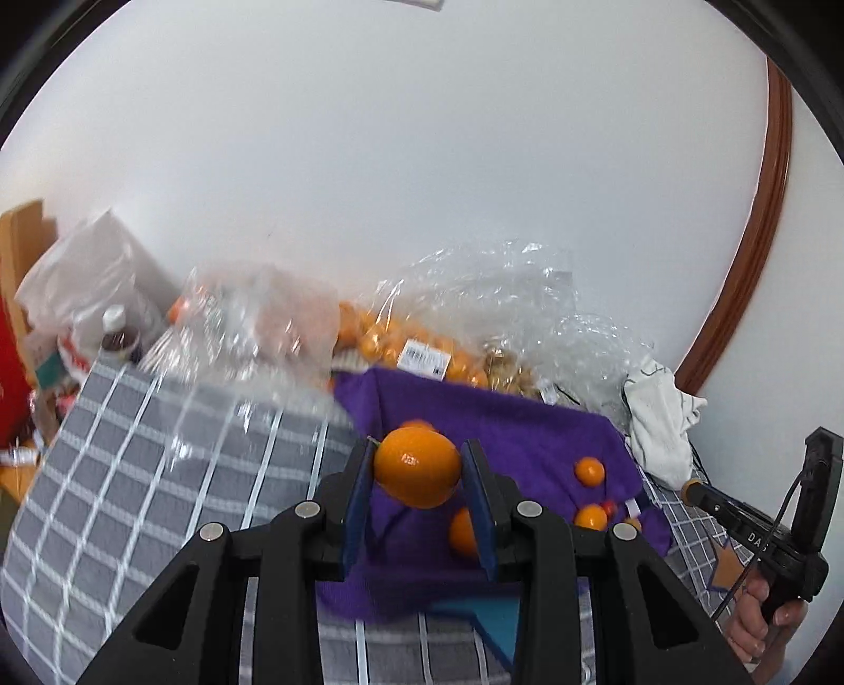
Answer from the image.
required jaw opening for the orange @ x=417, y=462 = 1.2 in
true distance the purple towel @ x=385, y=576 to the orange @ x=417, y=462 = 4.4 in
